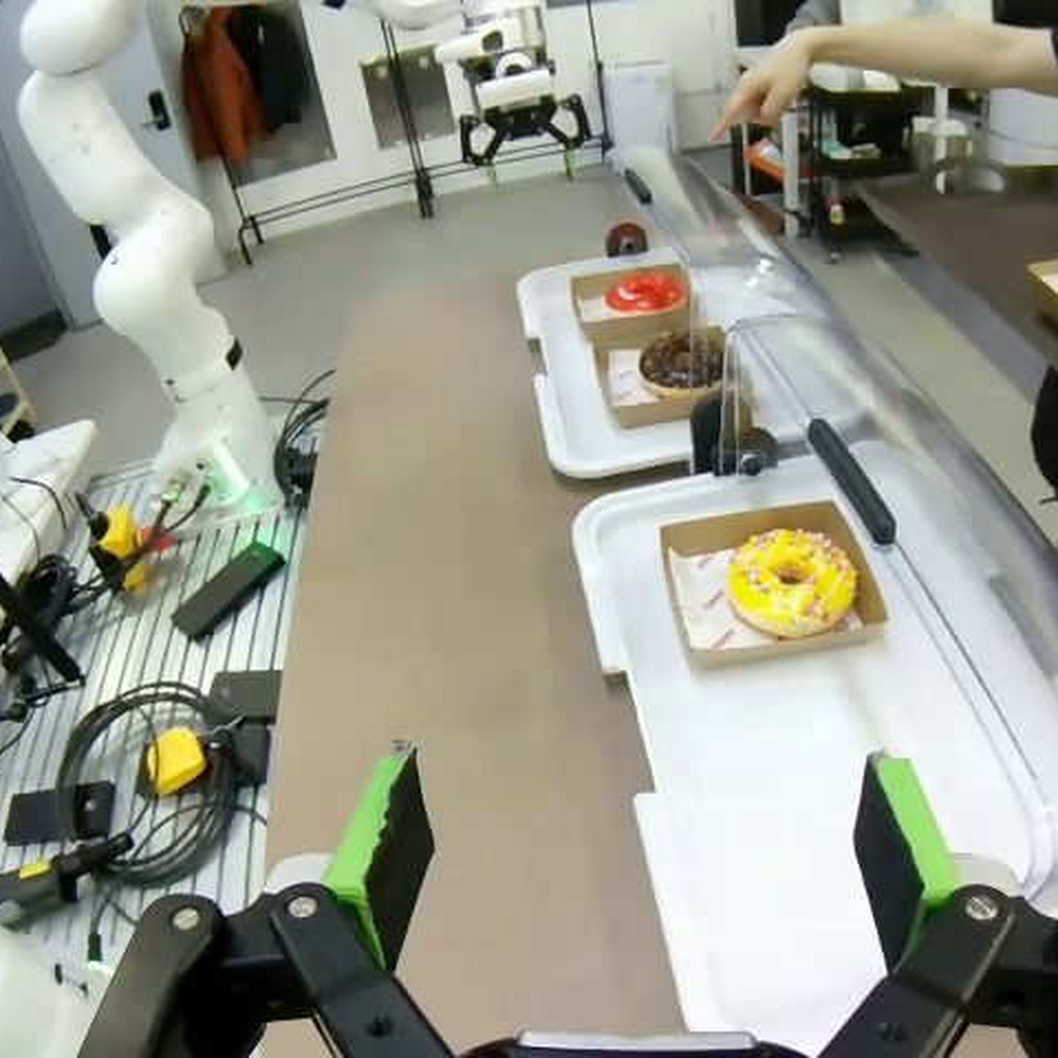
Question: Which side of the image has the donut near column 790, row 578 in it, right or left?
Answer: Right

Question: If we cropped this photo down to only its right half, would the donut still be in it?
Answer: Yes

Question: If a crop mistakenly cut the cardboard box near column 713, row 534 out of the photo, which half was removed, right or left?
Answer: Right

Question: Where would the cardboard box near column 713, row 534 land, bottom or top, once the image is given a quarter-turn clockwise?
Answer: Bottom

